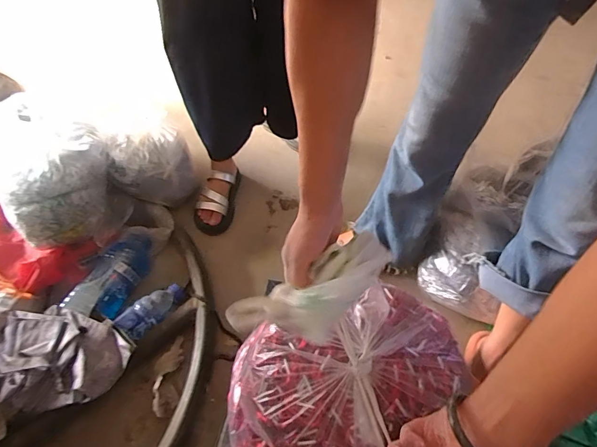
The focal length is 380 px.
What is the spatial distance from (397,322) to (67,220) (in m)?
0.751

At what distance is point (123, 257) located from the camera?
0.925 meters

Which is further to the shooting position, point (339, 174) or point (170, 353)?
point (170, 353)

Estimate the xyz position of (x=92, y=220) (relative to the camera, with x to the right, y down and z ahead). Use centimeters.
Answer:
(-47.6, -0.7, 90.7)

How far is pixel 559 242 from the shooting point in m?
0.522

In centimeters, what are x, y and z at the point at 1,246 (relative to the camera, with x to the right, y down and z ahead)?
(-72.8, 5.6, 97.6)

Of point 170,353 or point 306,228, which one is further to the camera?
point 170,353

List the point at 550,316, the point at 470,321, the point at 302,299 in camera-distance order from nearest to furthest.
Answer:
the point at 550,316 → the point at 302,299 → the point at 470,321

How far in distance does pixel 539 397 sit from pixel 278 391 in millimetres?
296

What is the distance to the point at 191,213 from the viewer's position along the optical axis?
104.4cm

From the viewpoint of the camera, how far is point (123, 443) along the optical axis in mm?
747

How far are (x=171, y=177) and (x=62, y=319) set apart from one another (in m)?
0.408

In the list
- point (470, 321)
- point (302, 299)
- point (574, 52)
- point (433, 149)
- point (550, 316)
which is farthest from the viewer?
point (574, 52)

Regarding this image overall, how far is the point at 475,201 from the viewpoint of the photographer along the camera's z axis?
2.483 feet

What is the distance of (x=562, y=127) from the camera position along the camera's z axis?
49.10 inches

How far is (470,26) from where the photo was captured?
1.523ft

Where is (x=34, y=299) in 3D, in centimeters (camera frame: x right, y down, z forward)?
(-58.8, 17.0, 88.4)

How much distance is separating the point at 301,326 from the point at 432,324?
0.223m

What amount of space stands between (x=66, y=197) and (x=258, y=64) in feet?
1.884

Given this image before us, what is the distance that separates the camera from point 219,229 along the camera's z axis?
1.054 metres

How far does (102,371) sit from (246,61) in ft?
2.602

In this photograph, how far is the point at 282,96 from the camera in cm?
111.3

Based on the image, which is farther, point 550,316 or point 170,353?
point 170,353
